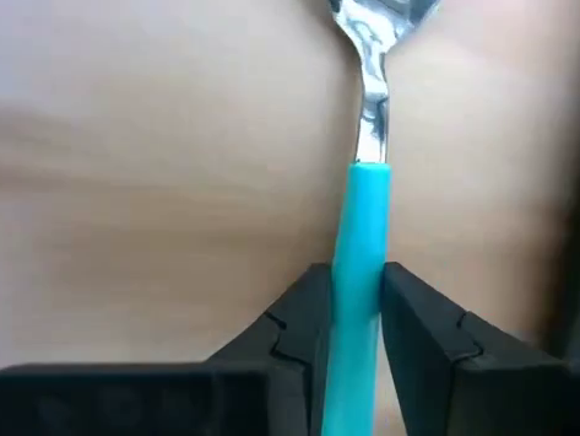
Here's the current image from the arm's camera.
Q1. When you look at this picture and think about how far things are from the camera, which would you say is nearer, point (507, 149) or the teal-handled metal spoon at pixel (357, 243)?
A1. The teal-handled metal spoon at pixel (357, 243).

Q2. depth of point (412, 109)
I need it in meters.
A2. 0.107m.

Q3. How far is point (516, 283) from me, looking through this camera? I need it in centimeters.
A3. 13.1cm.

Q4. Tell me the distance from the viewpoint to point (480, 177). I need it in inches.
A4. 4.7in.

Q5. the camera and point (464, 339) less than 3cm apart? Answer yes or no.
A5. No.

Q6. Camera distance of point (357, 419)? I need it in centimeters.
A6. 10.4cm.

